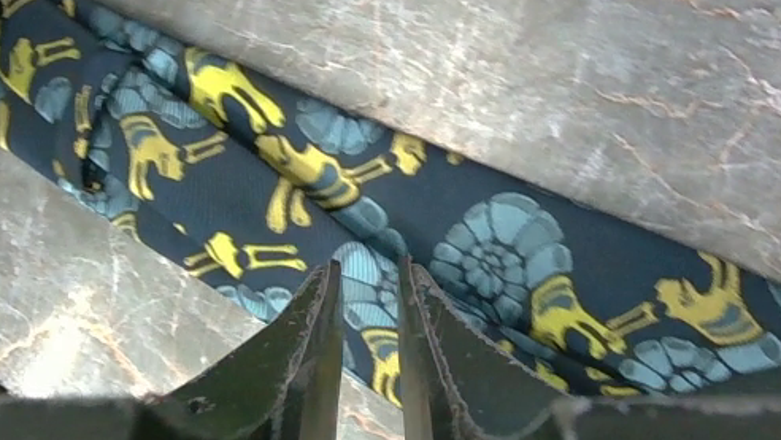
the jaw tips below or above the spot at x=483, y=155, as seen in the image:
Below.
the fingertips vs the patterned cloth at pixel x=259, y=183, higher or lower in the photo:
Lower.
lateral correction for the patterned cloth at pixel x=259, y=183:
Left.
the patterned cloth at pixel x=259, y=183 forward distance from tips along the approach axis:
5cm.
